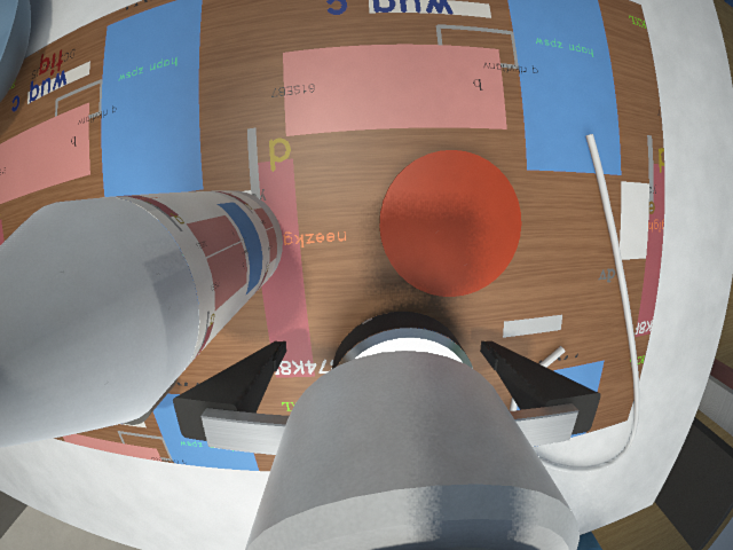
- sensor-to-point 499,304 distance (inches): 8
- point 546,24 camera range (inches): 7
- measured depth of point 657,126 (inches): 7
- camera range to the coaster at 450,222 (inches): 8
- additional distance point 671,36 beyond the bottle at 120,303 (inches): 4
